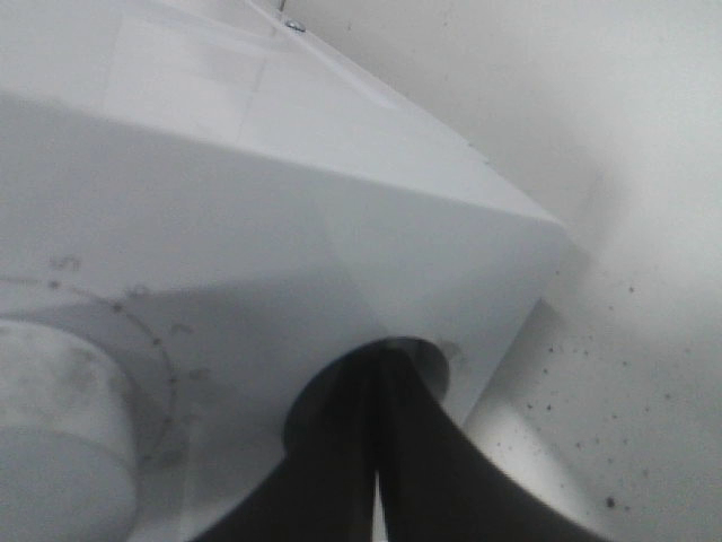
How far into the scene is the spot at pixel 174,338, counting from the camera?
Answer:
3.1 in
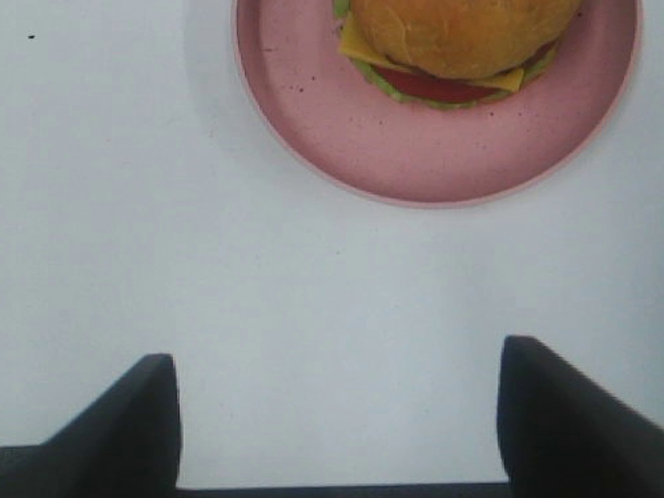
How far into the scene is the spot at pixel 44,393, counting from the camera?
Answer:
14.5 in
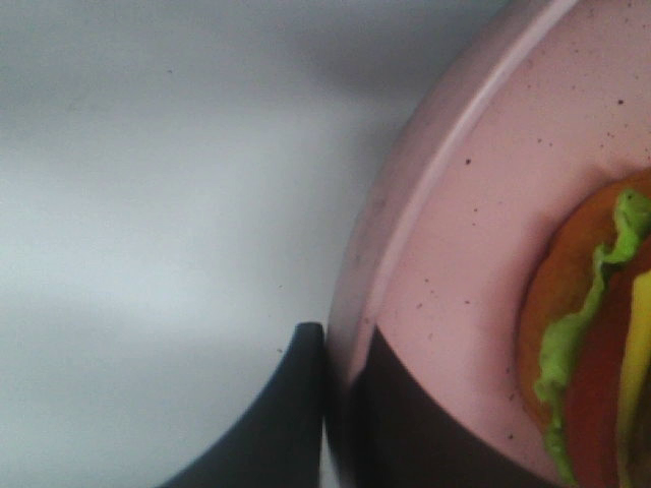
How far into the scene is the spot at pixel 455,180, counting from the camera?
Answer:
4.3 in
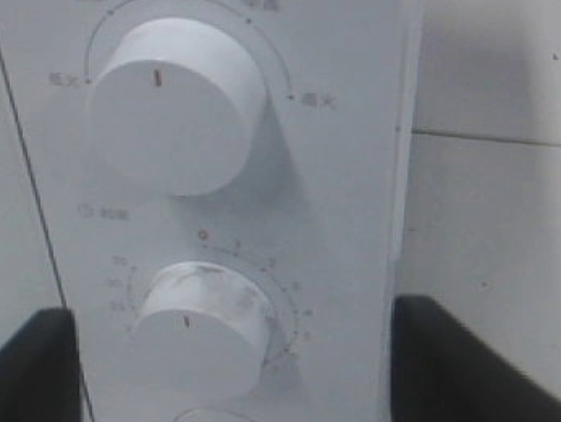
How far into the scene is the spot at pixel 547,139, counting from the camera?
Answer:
18.8 in
